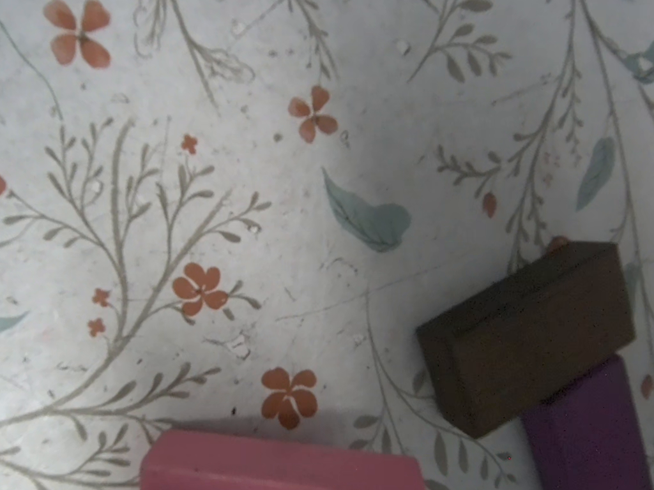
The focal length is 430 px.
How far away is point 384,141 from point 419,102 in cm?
1.4

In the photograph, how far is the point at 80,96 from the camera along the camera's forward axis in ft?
0.30

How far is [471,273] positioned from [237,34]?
8.7 cm

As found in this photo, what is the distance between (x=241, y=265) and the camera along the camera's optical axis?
105mm

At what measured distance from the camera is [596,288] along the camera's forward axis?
12.9 centimetres

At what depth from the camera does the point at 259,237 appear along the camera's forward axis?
0.11m

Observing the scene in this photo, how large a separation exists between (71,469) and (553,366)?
12.8cm

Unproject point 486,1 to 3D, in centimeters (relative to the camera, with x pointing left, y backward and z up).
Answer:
(-4.2, -12.8, 6.0)

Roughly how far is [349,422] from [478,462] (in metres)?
0.05

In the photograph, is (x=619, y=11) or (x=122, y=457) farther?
(x=619, y=11)

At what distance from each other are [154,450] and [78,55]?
0.266ft

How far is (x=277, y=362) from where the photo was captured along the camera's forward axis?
0.11 meters

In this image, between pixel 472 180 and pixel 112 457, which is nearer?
pixel 112 457

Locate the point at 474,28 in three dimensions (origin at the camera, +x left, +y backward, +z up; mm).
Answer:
(-39, -127, 54)

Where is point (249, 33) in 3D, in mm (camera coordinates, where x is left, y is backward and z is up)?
(19, -104, 46)

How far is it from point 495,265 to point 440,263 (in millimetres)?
19

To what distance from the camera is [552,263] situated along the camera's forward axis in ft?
0.43

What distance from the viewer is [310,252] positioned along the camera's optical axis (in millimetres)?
112

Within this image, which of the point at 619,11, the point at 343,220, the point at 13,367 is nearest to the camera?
the point at 13,367

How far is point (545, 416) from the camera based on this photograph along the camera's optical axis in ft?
0.42

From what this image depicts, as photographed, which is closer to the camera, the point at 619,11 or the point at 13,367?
the point at 13,367

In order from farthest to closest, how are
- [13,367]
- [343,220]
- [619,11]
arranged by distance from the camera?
1. [619,11]
2. [343,220]
3. [13,367]

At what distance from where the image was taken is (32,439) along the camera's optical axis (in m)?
0.09
